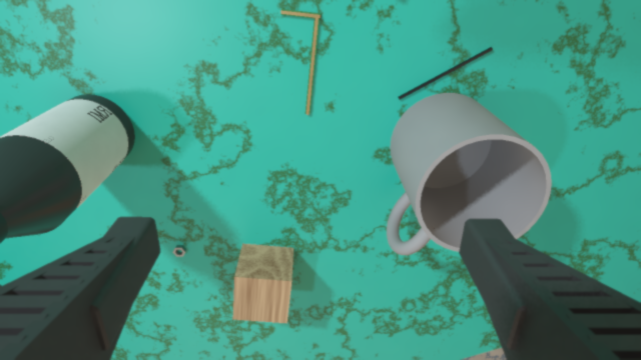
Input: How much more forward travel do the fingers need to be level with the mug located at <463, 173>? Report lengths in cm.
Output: roughly 23.9 cm
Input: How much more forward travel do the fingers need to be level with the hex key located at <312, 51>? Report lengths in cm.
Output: roughly 23.9 cm
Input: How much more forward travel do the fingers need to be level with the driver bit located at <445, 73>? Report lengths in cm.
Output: roughly 24.0 cm
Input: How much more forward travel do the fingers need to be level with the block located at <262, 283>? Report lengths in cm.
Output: roughly 19.5 cm
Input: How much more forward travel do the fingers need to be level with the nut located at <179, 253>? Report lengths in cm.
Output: roughly 23.9 cm
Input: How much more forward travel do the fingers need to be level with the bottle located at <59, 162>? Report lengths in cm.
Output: roughly 14.4 cm
